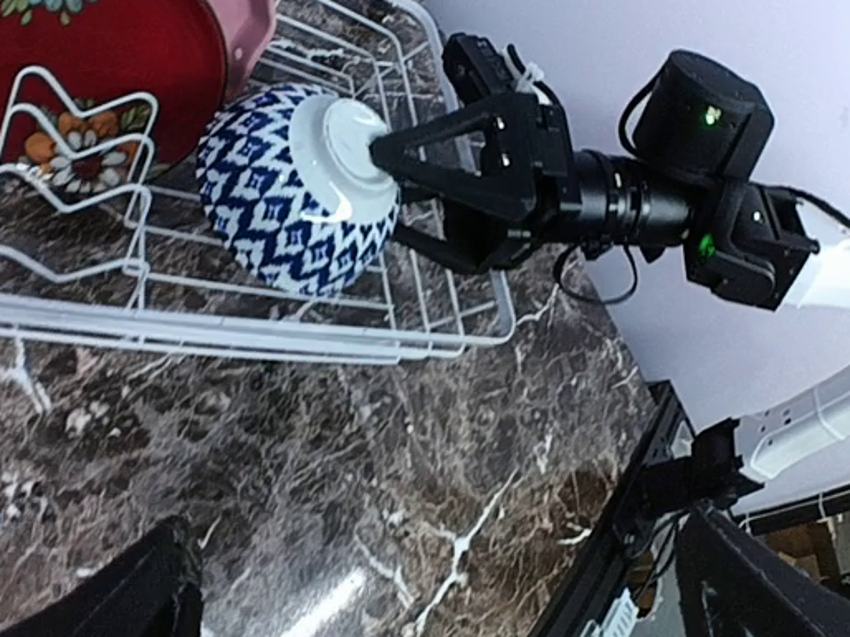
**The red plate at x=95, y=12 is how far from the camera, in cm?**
That's 24.0 centimetres.

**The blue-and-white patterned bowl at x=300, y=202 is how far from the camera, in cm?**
That's 25.2 centimetres.

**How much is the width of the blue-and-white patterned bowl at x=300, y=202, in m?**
About 0.081 metres.

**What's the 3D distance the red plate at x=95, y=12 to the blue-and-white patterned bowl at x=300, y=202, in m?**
They're about 0.152 metres apart.

